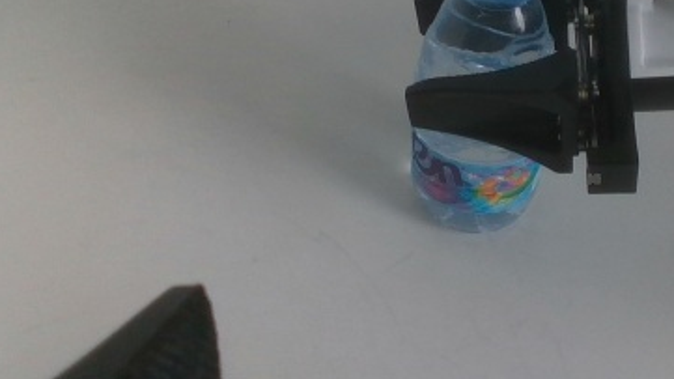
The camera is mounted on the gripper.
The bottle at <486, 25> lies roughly 0.219 m from the fingertips.
